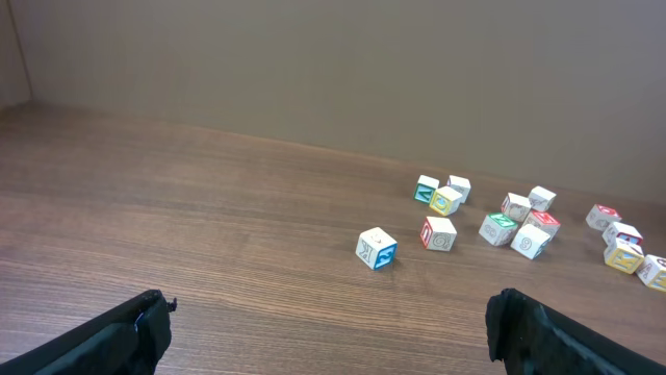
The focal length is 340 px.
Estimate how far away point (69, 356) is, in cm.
6.2
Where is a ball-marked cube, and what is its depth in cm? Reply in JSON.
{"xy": [602, 215], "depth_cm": 51.9}
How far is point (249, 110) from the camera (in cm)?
60.3
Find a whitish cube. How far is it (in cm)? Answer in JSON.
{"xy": [531, 240], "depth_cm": 42.5}
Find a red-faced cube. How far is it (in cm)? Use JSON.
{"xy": [539, 219], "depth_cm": 46.6}
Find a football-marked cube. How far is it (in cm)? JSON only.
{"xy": [376, 248], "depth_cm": 35.6}
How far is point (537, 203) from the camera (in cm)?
54.6
